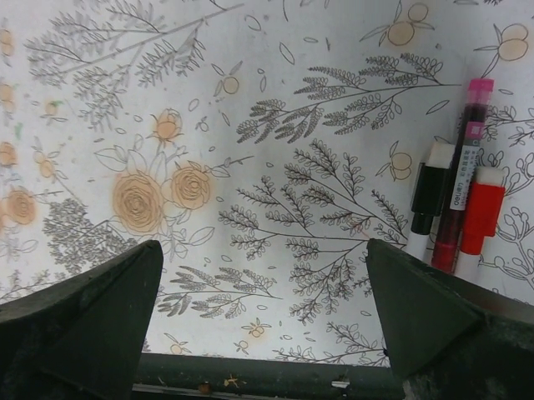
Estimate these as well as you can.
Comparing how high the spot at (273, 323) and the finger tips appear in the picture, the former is lower.
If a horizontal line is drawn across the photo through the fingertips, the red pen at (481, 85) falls above it.
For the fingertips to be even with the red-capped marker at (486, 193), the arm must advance 24 mm.
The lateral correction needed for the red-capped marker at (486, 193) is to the right.
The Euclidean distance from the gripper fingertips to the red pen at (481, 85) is 118 mm.
